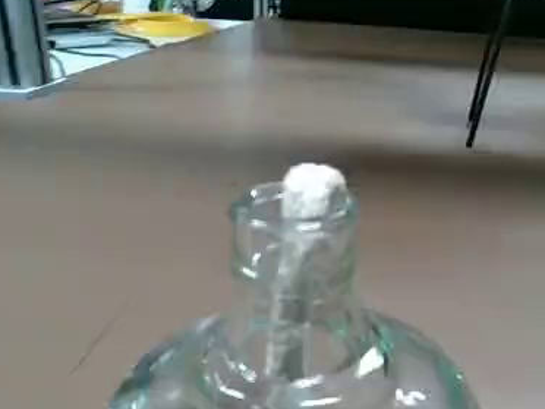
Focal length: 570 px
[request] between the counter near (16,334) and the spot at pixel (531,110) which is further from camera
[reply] The spot at pixel (531,110).
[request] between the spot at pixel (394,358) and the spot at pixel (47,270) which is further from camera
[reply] The spot at pixel (47,270).
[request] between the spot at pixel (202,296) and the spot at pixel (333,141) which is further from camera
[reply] The spot at pixel (333,141).
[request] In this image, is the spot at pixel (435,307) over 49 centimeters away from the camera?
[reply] No.
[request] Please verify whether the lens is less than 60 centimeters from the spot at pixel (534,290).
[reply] Yes.
